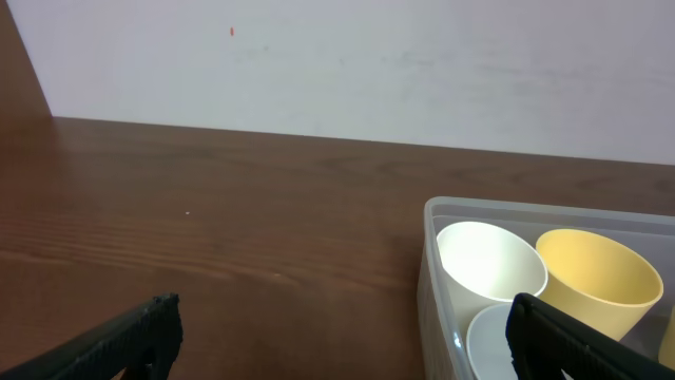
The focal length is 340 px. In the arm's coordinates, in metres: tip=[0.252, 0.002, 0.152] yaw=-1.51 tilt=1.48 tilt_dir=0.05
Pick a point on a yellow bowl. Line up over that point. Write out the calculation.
Yellow bowl: pixel (605, 284)
Going straight down, the gripper lands: below the image
Error right in the image ≈ 0.209 m
Error up in the image ≈ 0.118 m
Image right, in the arm's axes = (cos(yaw), sin(yaw)) = (cos(-1.51), sin(-1.51)) = (0.061, -0.998)
Image up, in the arm's axes = (-sin(yaw), cos(yaw)) = (0.998, 0.061)
Move = error right × image right + error up × image up = 0.209 × (0.061, -0.998) + 0.118 × (0.998, 0.061) = (0.131, -0.201) m
New position = tip + move = (0.252, 0.002) + (0.131, -0.201) = (0.383, -0.199) m
Distance to move = √(0.131² + (-0.201)²) = 0.240 m
Lined up already (within 0.02 m)? 0.240 ≥ 0.02, so no
